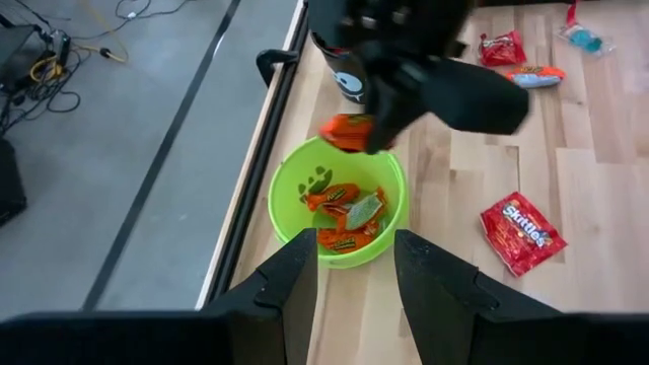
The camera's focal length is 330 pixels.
(1) If you rotated the image a half turn, which side of the red packet at pixel (x=523, y=238) would the black cup at pixel (x=348, y=72) be on, right or left?
(a) left
(b) right
Solution: (b)
(2) If you rotated the image a half turn, which side of the green cup at pixel (x=318, y=166) would the red packet at pixel (x=523, y=238) be on, left or right?
(a) left
(b) right
Solution: (a)
